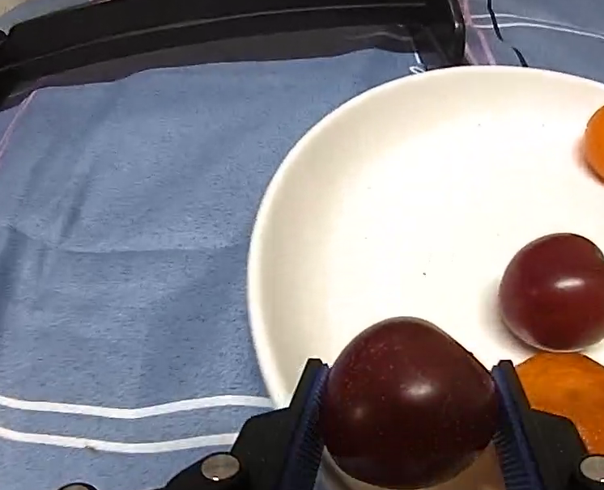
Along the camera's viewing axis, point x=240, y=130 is 27.0 centimetres out.
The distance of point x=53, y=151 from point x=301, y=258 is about 18.7 centimetres.
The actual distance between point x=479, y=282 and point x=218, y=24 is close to 22.3 centimetres.
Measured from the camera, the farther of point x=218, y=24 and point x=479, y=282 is point x=218, y=24.
